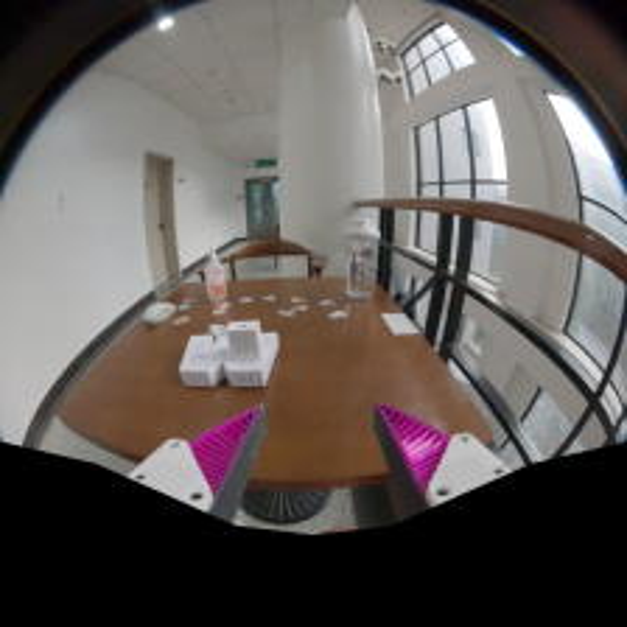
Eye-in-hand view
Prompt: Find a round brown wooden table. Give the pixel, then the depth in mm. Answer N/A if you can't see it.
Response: x=337, y=393, 326 mm

